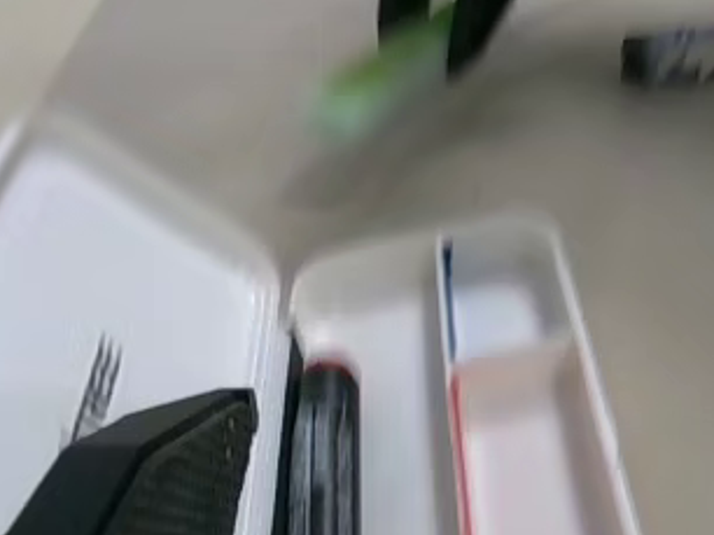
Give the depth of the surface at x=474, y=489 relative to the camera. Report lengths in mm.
216 millimetres

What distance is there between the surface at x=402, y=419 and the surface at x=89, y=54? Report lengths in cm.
31.7 centimetres

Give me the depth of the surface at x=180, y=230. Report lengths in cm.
27.3 centimetres

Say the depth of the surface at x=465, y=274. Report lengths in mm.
270 millimetres

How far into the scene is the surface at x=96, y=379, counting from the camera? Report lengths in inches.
8.9 inches

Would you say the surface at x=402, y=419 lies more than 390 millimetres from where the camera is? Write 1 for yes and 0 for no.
0

